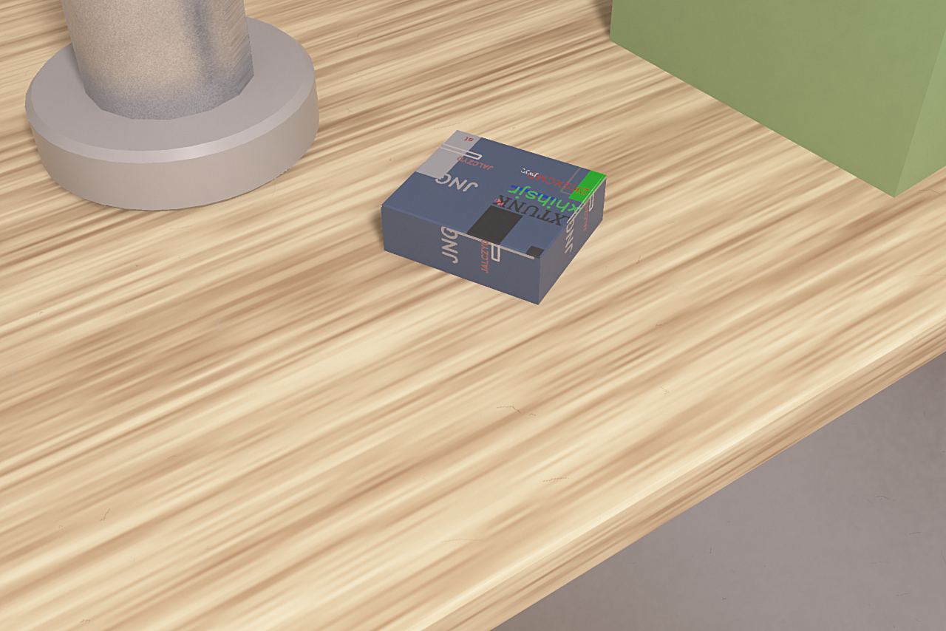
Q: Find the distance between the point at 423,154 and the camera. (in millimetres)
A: 580
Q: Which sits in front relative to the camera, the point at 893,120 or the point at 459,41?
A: point at 893,120
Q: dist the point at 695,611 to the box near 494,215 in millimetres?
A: 920
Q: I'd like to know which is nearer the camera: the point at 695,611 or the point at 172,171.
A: point at 172,171
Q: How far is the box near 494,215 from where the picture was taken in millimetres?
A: 496
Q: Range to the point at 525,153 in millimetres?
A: 531
